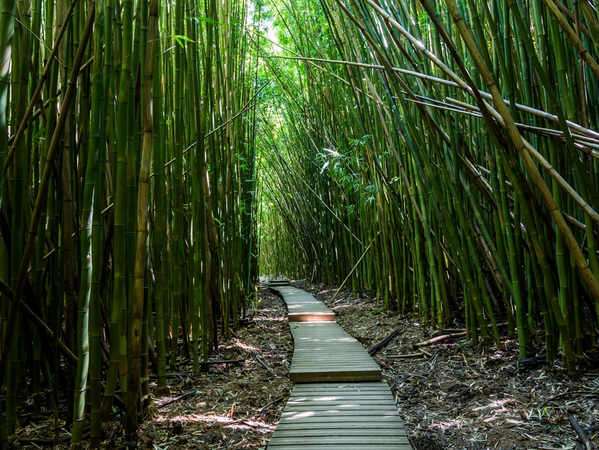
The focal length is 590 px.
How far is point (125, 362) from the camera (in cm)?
377.6
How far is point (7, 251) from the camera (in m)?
3.792
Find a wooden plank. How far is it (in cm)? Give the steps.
Position in the image: (339, 440)
Endpoints: (271, 440), (407, 440)
Span in pixels = 407 − 271 = 136 px
Actual span ≈ 90.0 cm
Depth = focal length × actual span ÷ span in pixels = 590 × 90.0 ÷ 136 = 390.4 cm
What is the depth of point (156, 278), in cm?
437.1
